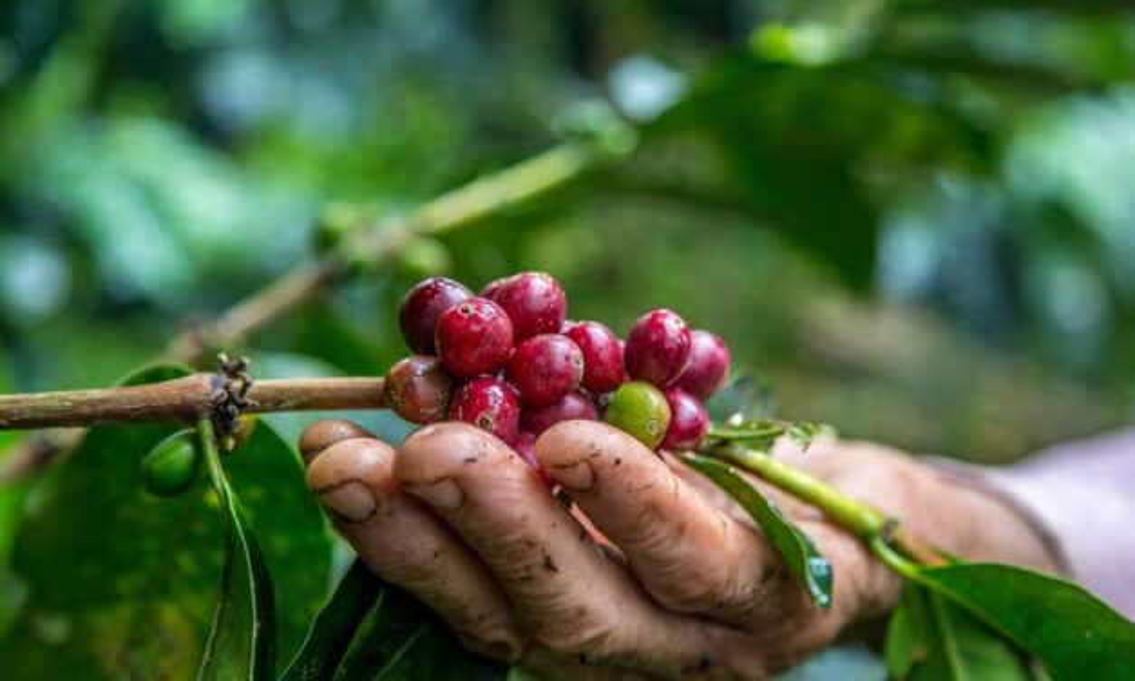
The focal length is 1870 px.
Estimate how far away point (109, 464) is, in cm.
42.1
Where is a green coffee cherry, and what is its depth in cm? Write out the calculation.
Position in the image: (639, 412)
Edges: (616, 390), (665, 435)
Apparent size = sqrt((665 - 616)^2 + (435 - 390)^2) = 67 px
Physical size ≈ 1.3 cm
Depth = focal length * physical size / apparent size = 1870 * 1.3 / 67 = 36.3 cm
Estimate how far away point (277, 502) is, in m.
0.415
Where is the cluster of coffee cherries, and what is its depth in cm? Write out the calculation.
Position in the image: (549, 366)
Edges: (408, 345), (719, 384)
Apparent size = sqrt((719 - 408)^2 + (384 - 345)^2) = 313 px
Physical size ≈ 6.2 cm
Depth = focal length * physical size / apparent size = 1870 * 6.2 / 313 = 37.0 cm
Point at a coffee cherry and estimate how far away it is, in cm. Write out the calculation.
Position in the image: (531, 303)
Edges: (491, 283), (562, 319)
Apparent size = sqrt((562 - 491)^2 + (319 - 283)^2) = 80 px
Physical size ≈ 1.6 cm
Depth = focal length * physical size / apparent size = 1870 * 1.6 / 80 = 37.4 cm
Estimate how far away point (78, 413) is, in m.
0.351
